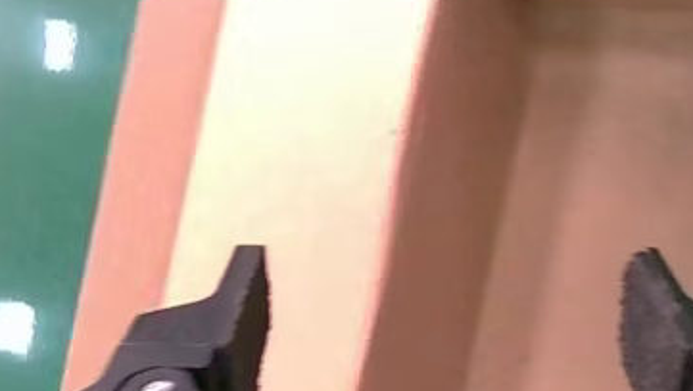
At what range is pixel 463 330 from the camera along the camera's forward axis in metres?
0.286

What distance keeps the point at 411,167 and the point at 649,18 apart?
9.0 cm

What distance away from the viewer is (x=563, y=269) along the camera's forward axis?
10.71 inches

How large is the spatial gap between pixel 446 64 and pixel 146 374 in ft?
0.572

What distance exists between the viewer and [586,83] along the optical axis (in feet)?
0.904

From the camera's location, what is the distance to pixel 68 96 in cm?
46.8

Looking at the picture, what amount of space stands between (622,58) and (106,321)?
0.258 metres

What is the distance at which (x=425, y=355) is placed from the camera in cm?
27.8

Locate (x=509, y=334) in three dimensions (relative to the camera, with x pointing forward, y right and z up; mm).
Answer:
(281, 56, -48)

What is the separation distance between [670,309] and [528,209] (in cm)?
14.4

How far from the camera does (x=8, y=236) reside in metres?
0.491

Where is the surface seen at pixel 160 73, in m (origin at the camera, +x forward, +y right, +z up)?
(0.391, -0.084, 0.055)

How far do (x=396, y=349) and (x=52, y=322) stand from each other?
25.5cm

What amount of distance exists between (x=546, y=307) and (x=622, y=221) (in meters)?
0.038

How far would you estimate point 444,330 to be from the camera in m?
0.281

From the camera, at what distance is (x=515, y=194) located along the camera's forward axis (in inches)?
11.27

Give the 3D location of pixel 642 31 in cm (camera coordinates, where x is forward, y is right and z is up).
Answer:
(26.6, 9.5, 5.2)

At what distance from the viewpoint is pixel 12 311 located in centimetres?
47.9
